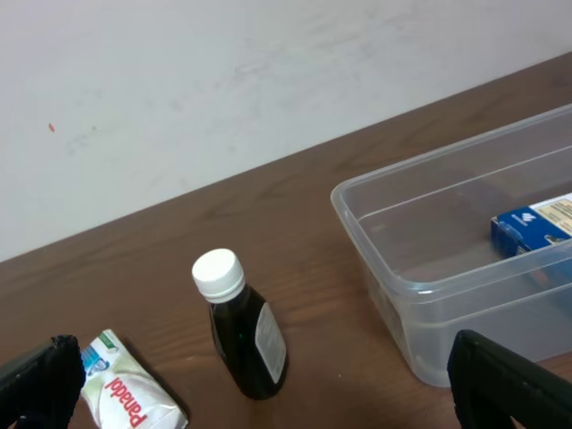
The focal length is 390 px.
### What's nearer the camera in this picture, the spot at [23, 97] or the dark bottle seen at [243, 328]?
The dark bottle seen at [243, 328]

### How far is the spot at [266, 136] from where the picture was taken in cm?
59.9 centimetres

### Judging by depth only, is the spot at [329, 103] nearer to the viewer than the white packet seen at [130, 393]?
No

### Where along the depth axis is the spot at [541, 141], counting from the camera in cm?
31.7 centimetres

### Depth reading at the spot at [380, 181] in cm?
30.7 centimetres

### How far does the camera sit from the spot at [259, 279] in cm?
39.3 centimetres

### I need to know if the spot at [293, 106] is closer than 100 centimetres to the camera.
Yes

